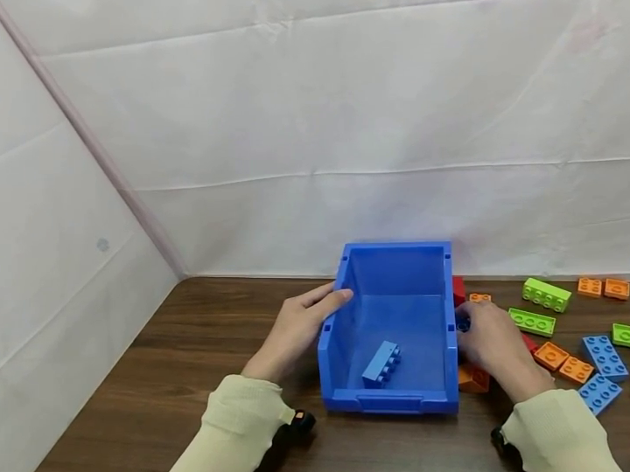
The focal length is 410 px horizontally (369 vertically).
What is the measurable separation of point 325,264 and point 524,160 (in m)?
0.365

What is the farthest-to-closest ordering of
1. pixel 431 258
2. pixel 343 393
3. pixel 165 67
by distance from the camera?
pixel 431 258, pixel 165 67, pixel 343 393

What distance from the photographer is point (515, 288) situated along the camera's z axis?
605 mm

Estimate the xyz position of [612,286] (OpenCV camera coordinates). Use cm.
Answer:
(44.3, 8.1, 54.9)

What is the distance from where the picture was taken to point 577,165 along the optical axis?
490 millimetres

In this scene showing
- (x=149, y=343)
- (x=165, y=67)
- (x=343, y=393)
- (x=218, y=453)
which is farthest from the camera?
(x=149, y=343)

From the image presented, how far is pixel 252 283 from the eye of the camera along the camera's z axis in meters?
0.719

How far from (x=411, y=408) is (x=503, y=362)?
0.118 meters

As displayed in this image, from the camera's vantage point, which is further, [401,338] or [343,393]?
[401,338]

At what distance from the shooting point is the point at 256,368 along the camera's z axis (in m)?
0.444

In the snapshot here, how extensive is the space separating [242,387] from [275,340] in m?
0.064

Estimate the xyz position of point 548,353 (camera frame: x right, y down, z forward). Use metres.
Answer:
(0.300, 0.168, 0.480)

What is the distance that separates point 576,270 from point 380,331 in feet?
1.070

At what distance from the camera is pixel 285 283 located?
2.280 feet

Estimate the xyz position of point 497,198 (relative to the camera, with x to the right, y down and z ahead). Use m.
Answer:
(0.251, -0.059, 0.543)

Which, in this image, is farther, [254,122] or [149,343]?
[149,343]

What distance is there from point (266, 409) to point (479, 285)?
1.278ft

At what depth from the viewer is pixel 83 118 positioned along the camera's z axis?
1.896ft

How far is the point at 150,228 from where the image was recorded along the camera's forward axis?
27.82 inches

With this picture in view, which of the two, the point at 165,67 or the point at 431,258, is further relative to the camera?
the point at 431,258

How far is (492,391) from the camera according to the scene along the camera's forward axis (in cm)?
46.4

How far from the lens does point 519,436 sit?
35.2 centimetres

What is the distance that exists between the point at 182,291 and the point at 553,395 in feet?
2.009
